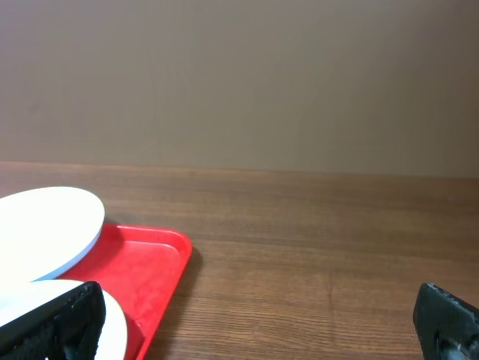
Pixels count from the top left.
How far ahead along the tool axis is the red tray @ (x=148, y=270) from the TCP? 215 mm
Does the end effector need a leftward or rightward shift to align with the red tray @ (x=148, y=270)? left
